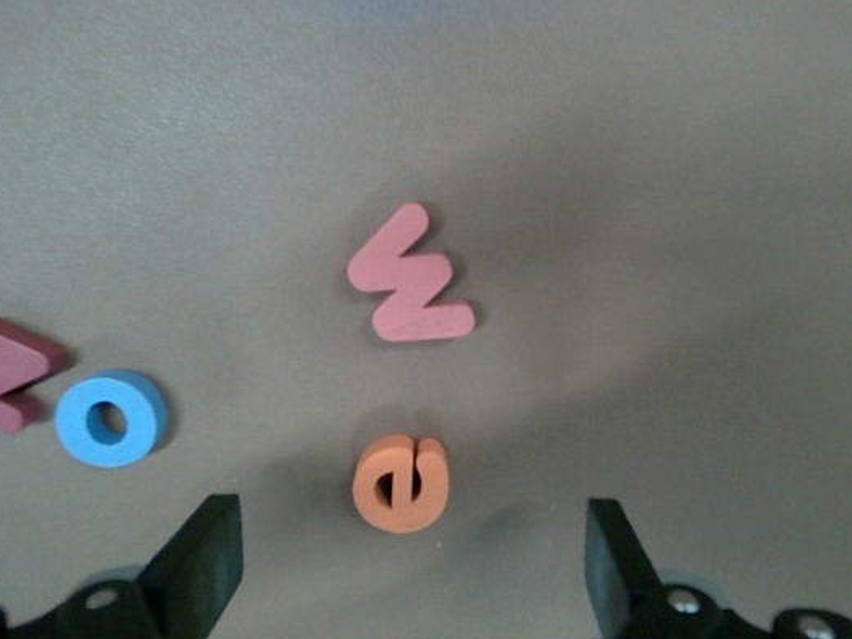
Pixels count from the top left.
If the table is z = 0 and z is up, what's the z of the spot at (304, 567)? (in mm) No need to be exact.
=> Its height is 0 mm.
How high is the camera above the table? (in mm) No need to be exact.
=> The camera is at 162 mm.
